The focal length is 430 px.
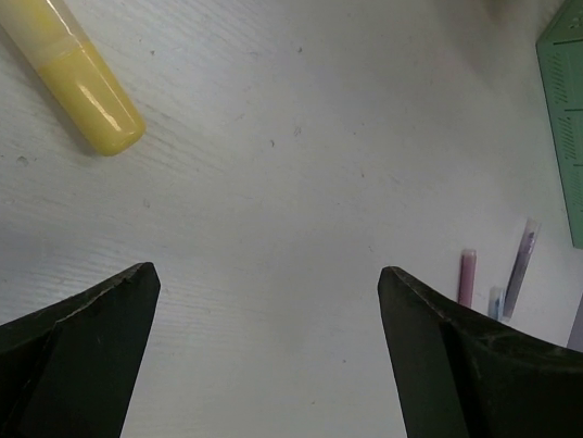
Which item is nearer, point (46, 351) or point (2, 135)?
point (46, 351)

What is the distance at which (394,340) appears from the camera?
128 millimetres

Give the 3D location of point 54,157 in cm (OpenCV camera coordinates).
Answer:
(-9.8, -2.6, 17.3)

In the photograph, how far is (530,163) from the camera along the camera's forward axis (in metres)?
0.468

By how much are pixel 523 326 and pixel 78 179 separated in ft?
1.801

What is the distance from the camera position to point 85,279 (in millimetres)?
189

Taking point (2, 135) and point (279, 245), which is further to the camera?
point (279, 245)

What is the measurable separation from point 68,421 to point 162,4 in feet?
0.568

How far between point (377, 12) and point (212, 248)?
185mm

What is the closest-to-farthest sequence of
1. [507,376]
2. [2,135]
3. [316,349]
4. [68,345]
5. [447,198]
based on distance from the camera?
1. [507,376]
2. [68,345]
3. [2,135]
4. [316,349]
5. [447,198]

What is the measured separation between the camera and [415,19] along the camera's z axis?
0.992 feet

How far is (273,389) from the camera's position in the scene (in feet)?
0.908

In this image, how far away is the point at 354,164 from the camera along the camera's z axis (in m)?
0.289

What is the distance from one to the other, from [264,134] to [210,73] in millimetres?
45

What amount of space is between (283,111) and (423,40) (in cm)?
14.0

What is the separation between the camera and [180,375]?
230mm

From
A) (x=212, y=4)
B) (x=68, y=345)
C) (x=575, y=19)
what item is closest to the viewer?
(x=68, y=345)

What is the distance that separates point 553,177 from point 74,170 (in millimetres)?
530

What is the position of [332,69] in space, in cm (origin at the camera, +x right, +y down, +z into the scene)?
(2.5, -9.1, 26.1)

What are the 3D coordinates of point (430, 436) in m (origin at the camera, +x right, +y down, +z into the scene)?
(0.032, 0.050, 0.098)

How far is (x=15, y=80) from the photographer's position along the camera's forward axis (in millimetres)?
160

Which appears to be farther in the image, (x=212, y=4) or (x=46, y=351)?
(x=212, y=4)

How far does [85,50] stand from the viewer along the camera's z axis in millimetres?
161
